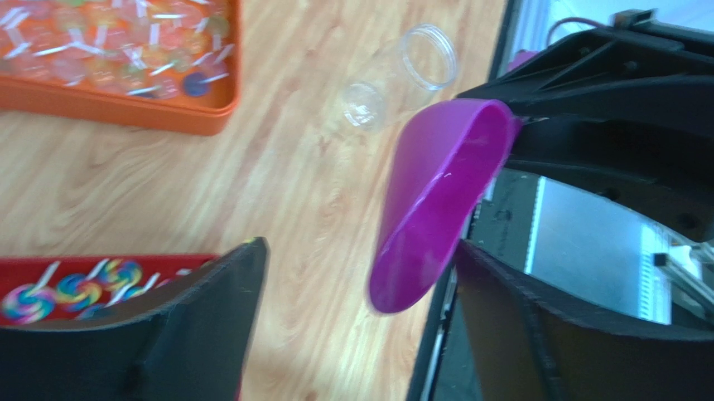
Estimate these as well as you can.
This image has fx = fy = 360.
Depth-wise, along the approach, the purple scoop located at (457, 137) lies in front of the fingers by 24 millimeters.
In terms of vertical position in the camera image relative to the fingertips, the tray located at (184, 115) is further up.
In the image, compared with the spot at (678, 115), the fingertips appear lower.
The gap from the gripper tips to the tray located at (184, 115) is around 226 millimeters.
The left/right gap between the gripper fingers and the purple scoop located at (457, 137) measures 36 millimeters right.
